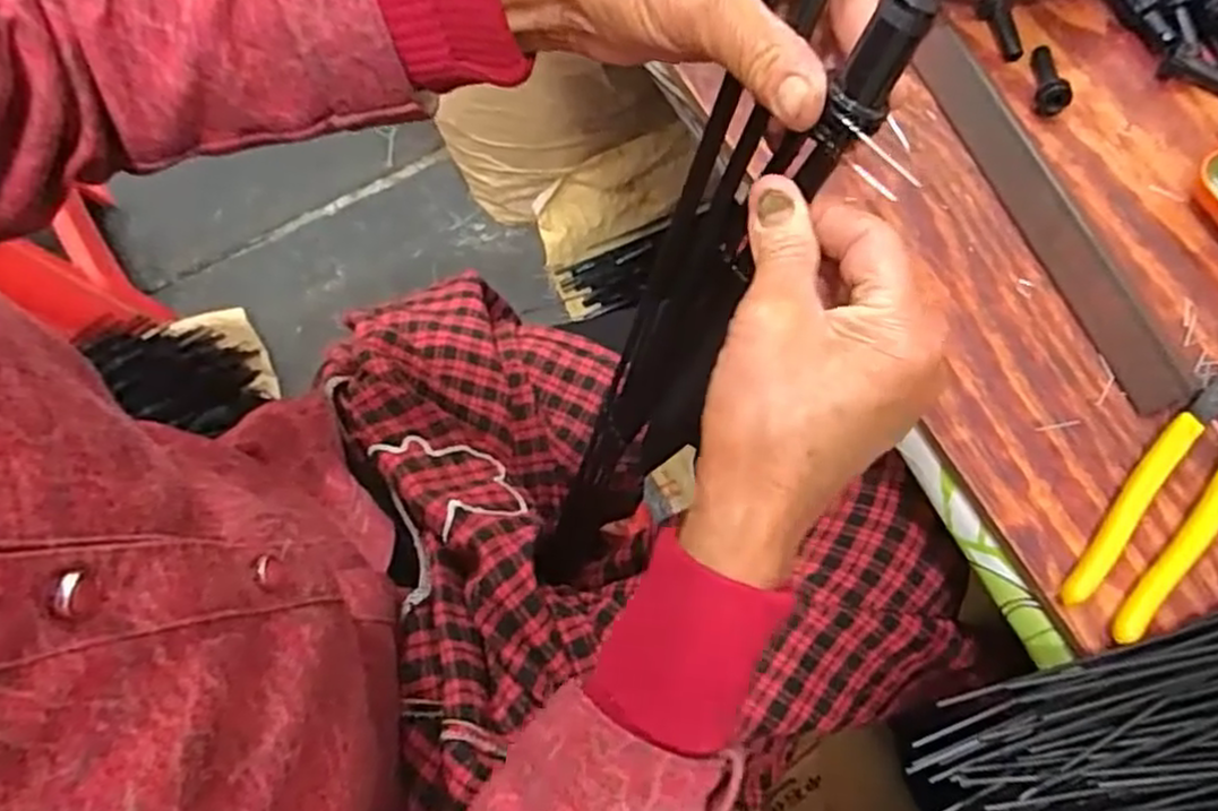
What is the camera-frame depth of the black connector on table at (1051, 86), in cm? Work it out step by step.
Edge pixels: (1046, 45), (1052, 117)
Physical span across the line of sight ≈ 3.8 cm
Span in the image = sqrt((1052 - 1046)^2 + (117 - 45)^2) = 72 px
Focal length ≈ 810 px
Distance = focal length * physical span / span in the image = 810 * 3.8 / 72 = 42.8 cm
